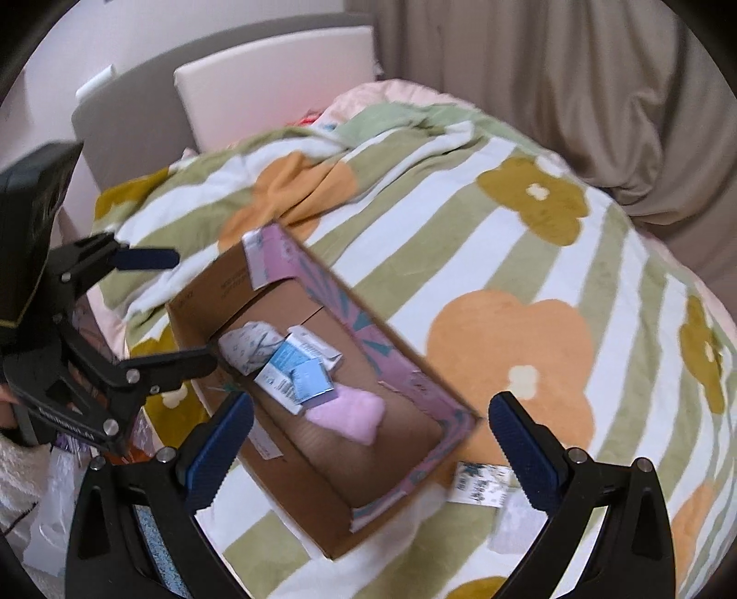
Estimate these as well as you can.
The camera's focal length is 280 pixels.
The real-world distance between the point at [551, 218] and the point at [378, 250] is approximately 35.1 cm.
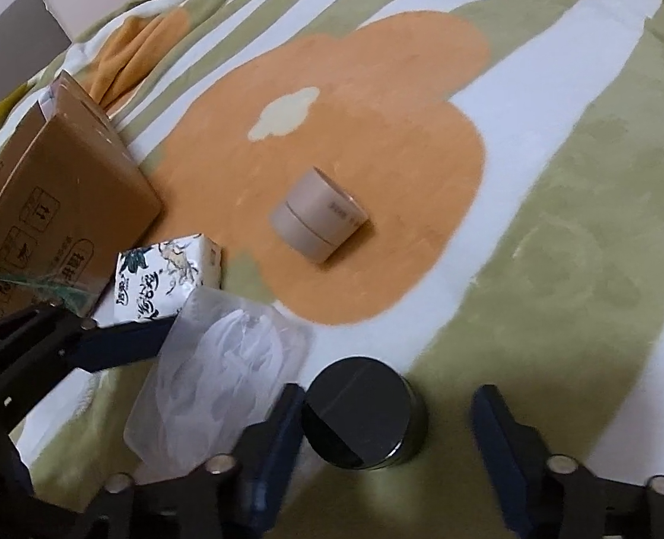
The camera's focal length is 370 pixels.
The real-world distance between the point at [588, 165] and the point at [134, 206] is approximately 24.7 cm.
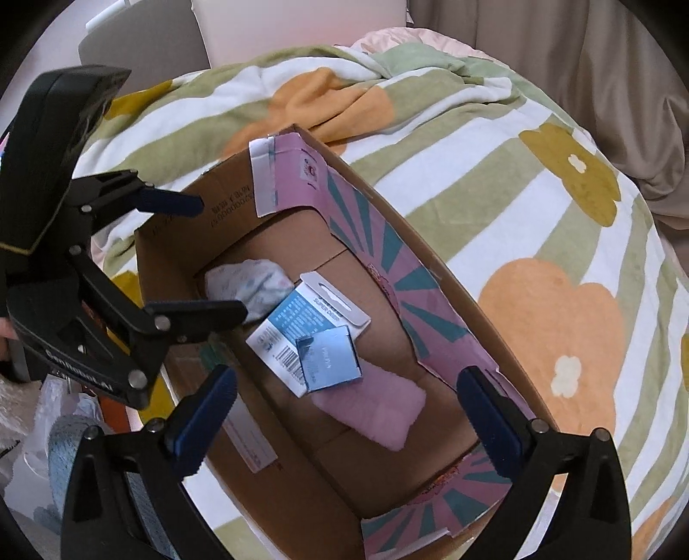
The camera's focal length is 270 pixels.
The real-world distance between the point at [249, 229] and the point at [315, 107] is approximately 20.5 cm.
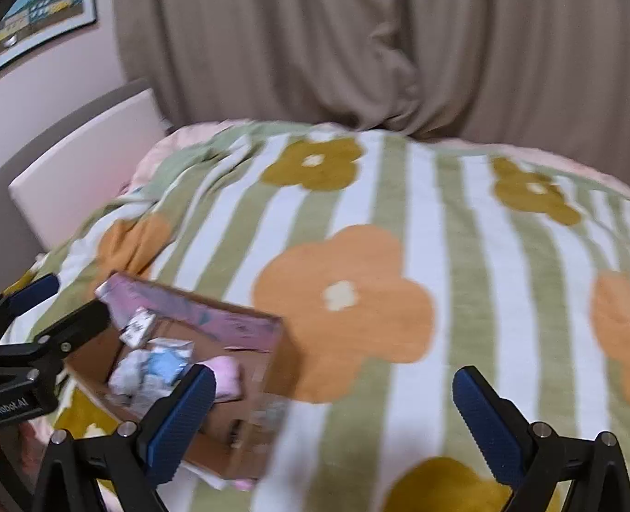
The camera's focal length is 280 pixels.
The real-world distance between the point at [469, 482] and the point at [161, 163] is approximately 94.2 cm.
